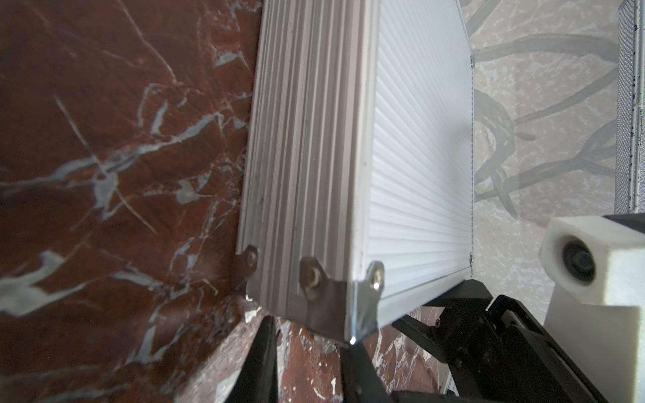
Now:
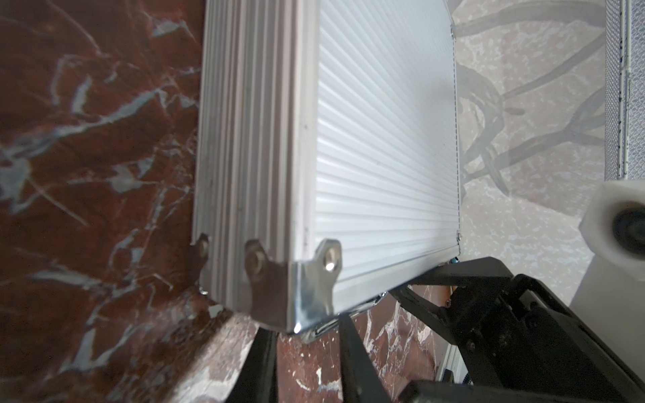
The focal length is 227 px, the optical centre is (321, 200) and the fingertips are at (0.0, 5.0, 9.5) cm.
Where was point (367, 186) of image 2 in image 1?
[403, 212]
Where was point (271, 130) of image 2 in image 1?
[330, 163]
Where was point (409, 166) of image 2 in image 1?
[434, 193]
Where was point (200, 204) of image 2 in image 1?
[247, 217]
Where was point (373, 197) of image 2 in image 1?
[407, 222]
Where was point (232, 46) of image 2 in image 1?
[290, 81]
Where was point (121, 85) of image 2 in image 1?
[189, 109]
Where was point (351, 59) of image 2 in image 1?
[395, 99]
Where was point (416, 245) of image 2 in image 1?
[438, 267]
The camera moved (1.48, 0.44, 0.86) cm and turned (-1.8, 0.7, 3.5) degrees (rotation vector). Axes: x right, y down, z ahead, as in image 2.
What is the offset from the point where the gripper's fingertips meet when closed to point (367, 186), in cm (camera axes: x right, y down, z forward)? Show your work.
Match in image 1: (403, 212)
Lens distortion: small
Without the rotation = (403, 212) rotated by (1.8, -0.7, -3.5) degrees = (400, 200)
Disparity in x = 400 − 367 = 33 px
Pixels from centre = 400 − 321 = 79 px
Depth = (focal length × move right − pixels from centre × move ahead) ÷ disparity = (227 × 1.48 − 79 × 0.86) ÷ 33 = (335.96 − 67.94) ÷ 33 = 268.02 ÷ 33 = 8.1 cm
Right of the camera = (x − centre x) × depth ÷ focal length = (367 − 321) × 8.1 ÷ 227 = 1.6 cm
Down from the camera = (y − centre y) × depth ÷ focal length = (186 − 200) × 8.1 ÷ 227 = -0.5 cm
From the fingertips = (right, down, depth) − fingertips = (1.6, -0.5, 8.1) − (0.0, 5.0, 9.5) = (1.6, -5.5, -1.4) cm
Between the fingers? no
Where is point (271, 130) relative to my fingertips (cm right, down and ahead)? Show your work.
Match in image 1: (330, 163)
Lens distortion: small
Without the rotation = (330, 163) rotated by (1.8, -0.7, -3.5) degrees = (325, 155)
Disparity in x = 325 − 271 = 54 px
Pixels from centre = 325 − 321 = 4 px
Depth = (focal length × move right − pixels from centre × move ahead) ÷ disparity = (227 × 1.48 − 4 × 0.86) ÷ 54 = (335.96 − 3.44) ÷ 54 = 332.52 ÷ 54 = 6.2 cm
Right of the camera = (x − centre x) × depth ÷ focal length = (271 − 321) × 6.2 ÷ 227 = -1.4 cm
Down from the camera = (y − centre y) × depth ÷ focal length = (130 − 200) × 6.2 ÷ 227 = -1.9 cm
From the fingertips = (right, down, depth) − fingertips = (-1.4, -1.9, 6.2) − (0.0, 5.0, 9.5) = (-1.4, -6.9, -3.3) cm
Between the fingers? no
